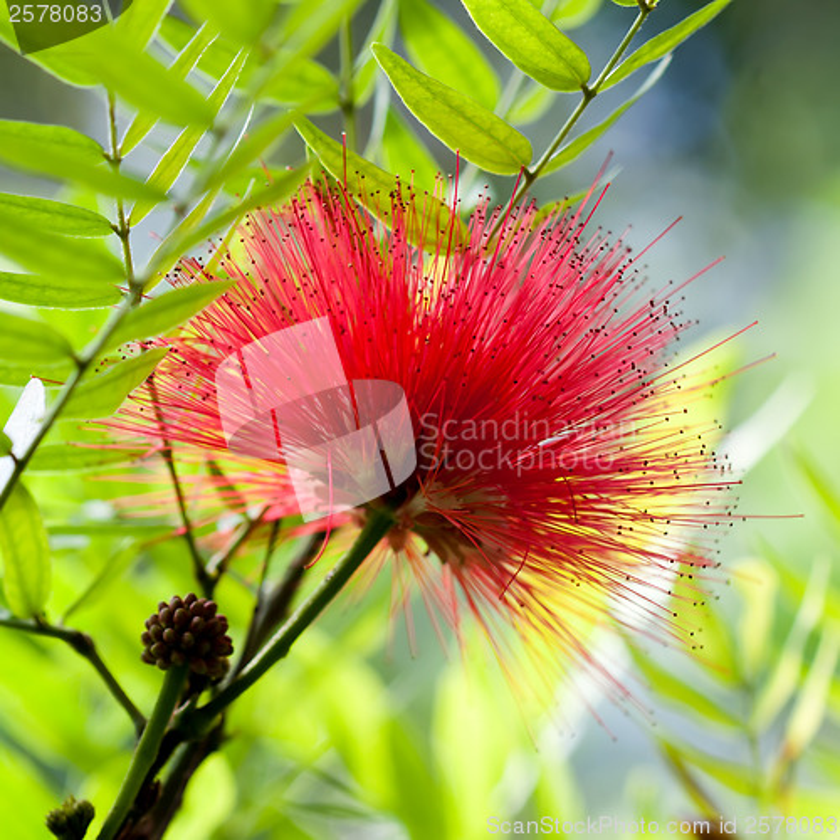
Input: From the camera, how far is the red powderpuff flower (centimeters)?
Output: 16.1 cm
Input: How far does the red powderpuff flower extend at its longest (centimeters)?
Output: 7.4 cm
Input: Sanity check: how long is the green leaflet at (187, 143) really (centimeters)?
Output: 2.2 cm
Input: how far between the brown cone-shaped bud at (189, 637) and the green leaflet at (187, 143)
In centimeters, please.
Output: 5.5 cm
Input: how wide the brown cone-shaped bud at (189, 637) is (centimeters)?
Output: 1.0 cm
